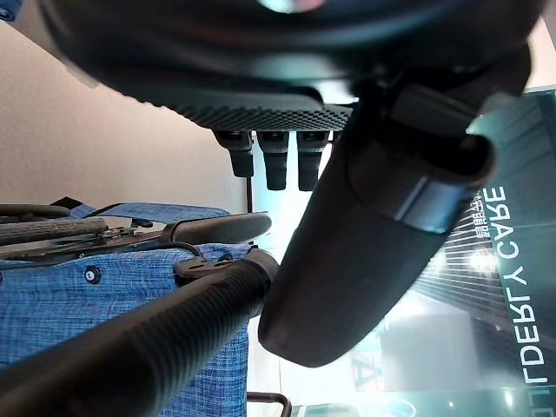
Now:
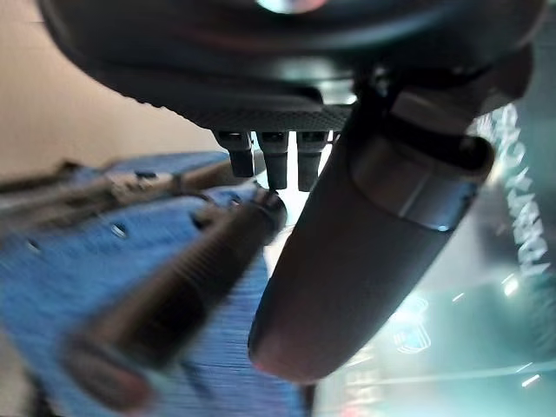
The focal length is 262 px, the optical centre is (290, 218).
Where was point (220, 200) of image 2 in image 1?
[210, 255]
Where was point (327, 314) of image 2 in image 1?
on the gripper
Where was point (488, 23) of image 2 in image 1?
on the gripper
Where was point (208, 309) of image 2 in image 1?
on the gripper
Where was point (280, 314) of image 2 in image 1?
on the gripper
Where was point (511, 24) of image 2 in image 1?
on the gripper
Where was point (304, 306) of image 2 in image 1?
on the gripper
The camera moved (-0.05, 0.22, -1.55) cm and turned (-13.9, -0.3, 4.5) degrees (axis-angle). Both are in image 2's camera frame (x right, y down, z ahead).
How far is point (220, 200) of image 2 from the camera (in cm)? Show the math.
Match in image 1: (210, 255)
Lens distortion: small
Corrected for the turn = (210, 255) rotated by (13.9, 0.3, -4.5) degrees = (213, 197)
Parallax in x = 213 - 220 = -7 px, too small to triangulate
Estimated depth: about 20.2 cm
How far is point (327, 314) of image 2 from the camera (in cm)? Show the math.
Match in image 1: it moves with the camera, so can't triangulate
Estimated depth: about 6.8 cm
